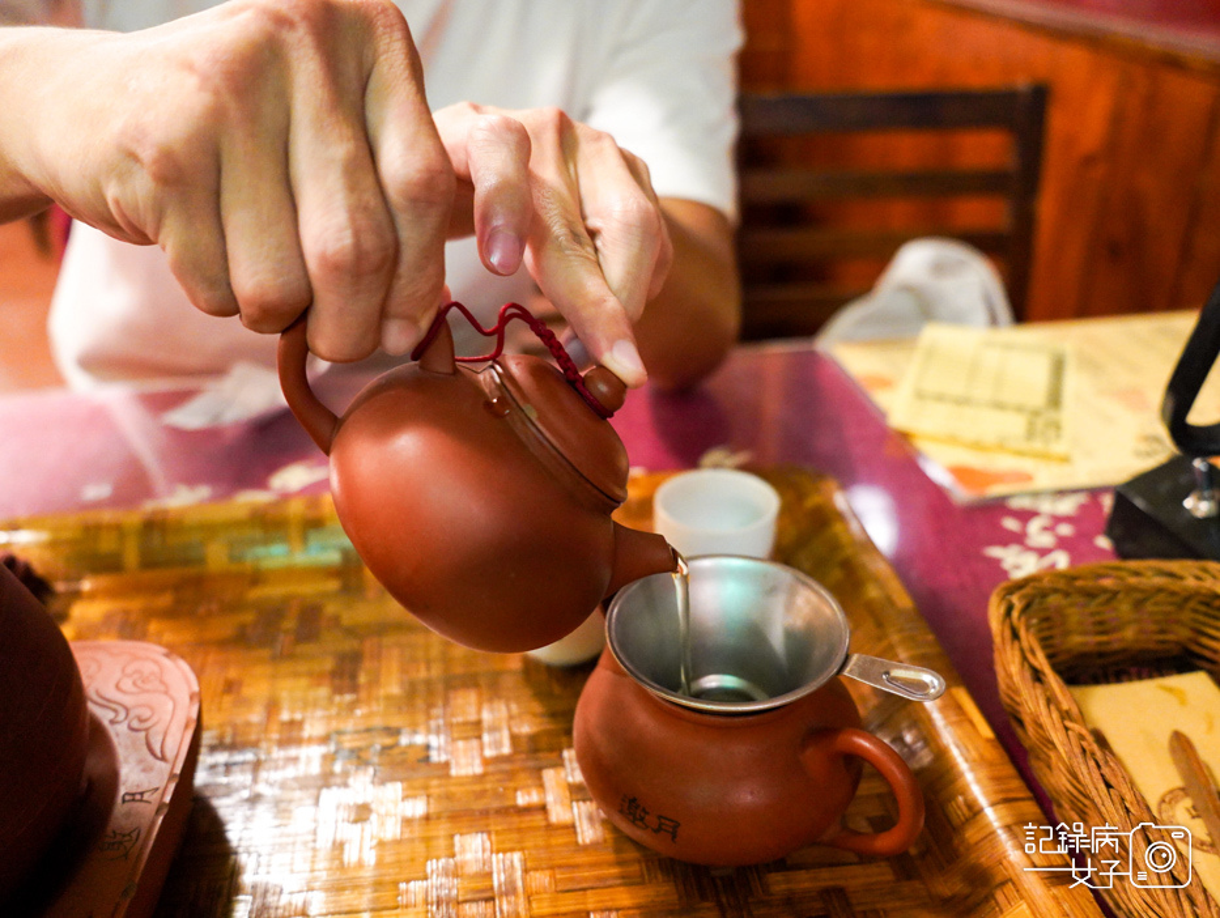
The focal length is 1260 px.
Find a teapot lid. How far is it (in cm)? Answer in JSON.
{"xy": [572, 417], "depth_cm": 37.8}
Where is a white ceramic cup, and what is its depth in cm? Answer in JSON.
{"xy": [717, 513], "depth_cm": 59.6}
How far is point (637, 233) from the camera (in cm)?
44.8
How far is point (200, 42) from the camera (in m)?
0.364
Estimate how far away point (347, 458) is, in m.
0.377
